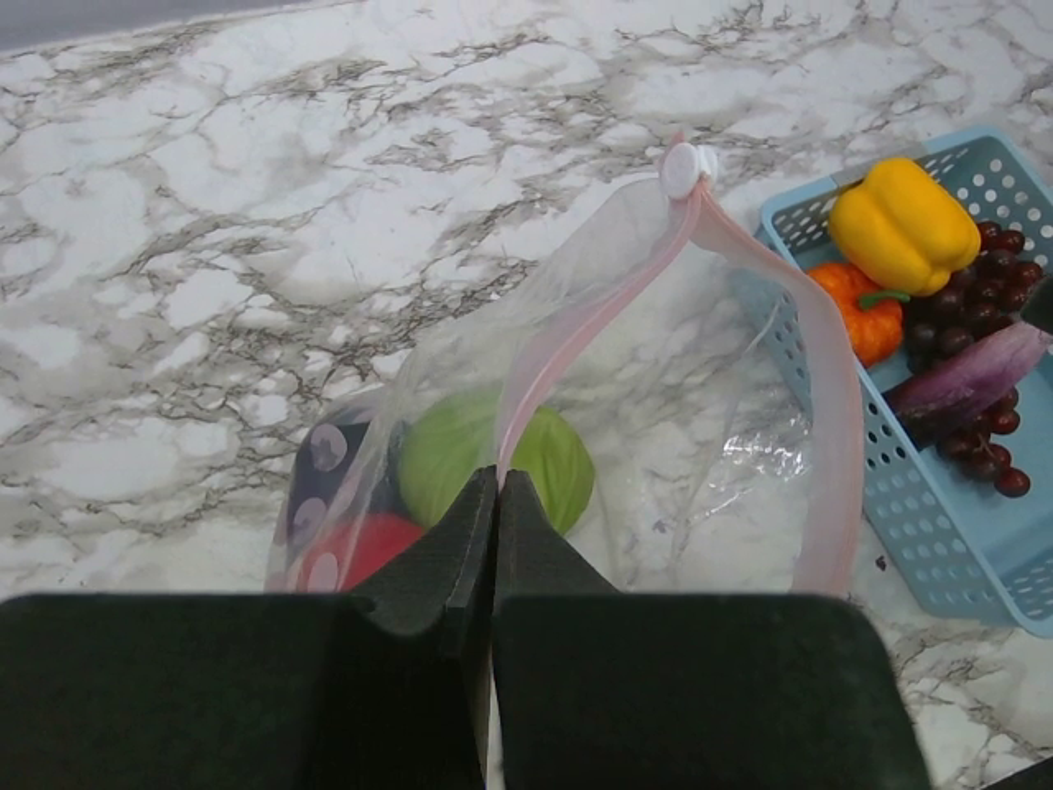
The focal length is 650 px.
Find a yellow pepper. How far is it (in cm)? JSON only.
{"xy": [897, 223], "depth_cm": 40.4}
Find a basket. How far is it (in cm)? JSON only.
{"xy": [971, 550], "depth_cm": 35.3}
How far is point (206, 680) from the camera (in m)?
0.030
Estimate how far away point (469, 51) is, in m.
0.542
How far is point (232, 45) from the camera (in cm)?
52.1
